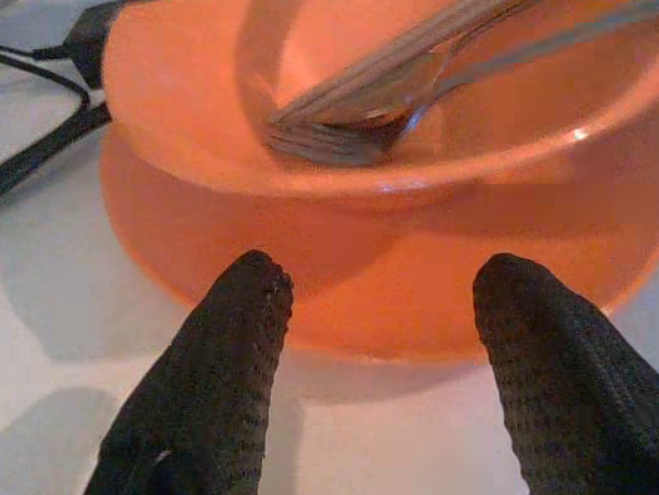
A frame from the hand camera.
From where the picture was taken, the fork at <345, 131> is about 0.20 meters away.
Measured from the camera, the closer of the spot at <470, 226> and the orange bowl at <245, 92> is the spot at <470, 226>.
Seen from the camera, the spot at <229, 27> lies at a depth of 0.21 meters.
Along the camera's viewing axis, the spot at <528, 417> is 0.08 meters out.
